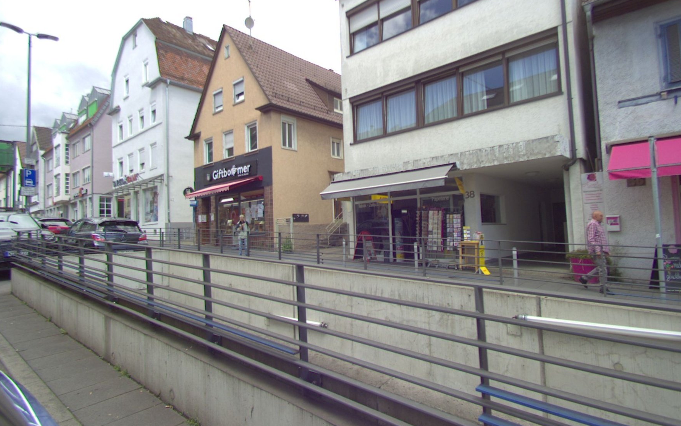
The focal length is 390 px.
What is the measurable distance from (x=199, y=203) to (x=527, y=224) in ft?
56.1

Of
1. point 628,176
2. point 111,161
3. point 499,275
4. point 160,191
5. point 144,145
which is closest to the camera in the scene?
point 628,176

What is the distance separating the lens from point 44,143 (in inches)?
1970

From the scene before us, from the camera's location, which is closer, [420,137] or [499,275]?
[499,275]

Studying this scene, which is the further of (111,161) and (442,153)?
(111,161)

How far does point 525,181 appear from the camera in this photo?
48.0 feet

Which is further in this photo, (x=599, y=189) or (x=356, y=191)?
(x=356, y=191)

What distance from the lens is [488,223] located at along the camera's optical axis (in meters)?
12.6

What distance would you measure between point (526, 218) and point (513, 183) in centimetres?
183

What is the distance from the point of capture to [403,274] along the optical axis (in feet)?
36.1

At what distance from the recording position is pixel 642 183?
30.0 ft

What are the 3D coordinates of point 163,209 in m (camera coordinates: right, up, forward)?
(-11.66, 0.21, 25.11)

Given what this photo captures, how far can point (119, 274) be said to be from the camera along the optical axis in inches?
335

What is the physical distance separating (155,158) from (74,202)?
18.6m

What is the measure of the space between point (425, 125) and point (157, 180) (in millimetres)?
19720

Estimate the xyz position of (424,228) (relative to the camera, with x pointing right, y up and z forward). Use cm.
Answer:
(274, -49, 1259)

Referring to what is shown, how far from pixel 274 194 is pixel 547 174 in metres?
11.1

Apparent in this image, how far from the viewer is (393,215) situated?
46.0 feet

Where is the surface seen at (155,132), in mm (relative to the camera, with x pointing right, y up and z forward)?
(-12715, 5361, 26101)

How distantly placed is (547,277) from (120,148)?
31151 millimetres

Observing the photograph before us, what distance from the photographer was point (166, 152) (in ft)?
83.2

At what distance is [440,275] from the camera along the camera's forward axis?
35.5 ft

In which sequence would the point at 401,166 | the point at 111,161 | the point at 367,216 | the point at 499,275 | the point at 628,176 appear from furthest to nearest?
the point at 111,161
the point at 367,216
the point at 401,166
the point at 499,275
the point at 628,176
